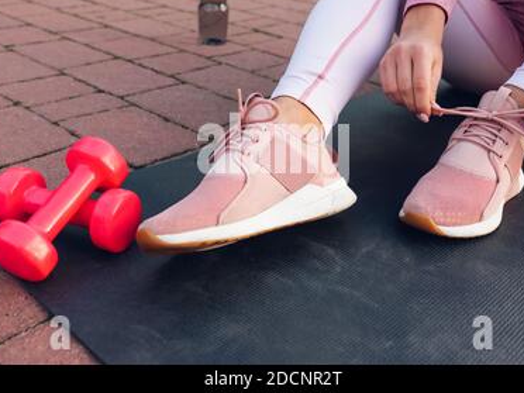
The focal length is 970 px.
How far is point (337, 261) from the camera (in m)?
1.106
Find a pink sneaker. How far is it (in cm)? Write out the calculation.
Position in the image: (252, 188)
Opposite edges: (140, 244), (326, 148)
Size in the image = √((326 - 140)² + (244 - 148)²) = 209 px
Real size ≈ 23.9 cm
Distance from the camera = focal length × real size / size in the image = 970 × 23.9 / 209 = 110.9 cm
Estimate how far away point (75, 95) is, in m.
1.566
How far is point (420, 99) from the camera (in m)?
1.098
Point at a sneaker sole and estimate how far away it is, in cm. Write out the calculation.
Position in the image: (255, 224)
Opposite edges: (142, 250), (354, 193)
Size in the image = √((354 - 142)² + (250 - 193)²) = 220 px
Real size ≈ 24.9 cm
Distance from the camera = focal length × real size / size in the image = 970 × 24.9 / 220 = 109.8 cm
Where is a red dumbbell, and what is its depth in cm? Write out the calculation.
Position in the image: (57, 210)
Opposite edges: (6, 269), (113, 147)
Size in the image = √((113 - 6)² + (269 - 147)²) = 162 px
Real size ≈ 17.7 cm
Distance from the camera = focal length × real size / size in the image = 970 × 17.7 / 162 = 106.0 cm
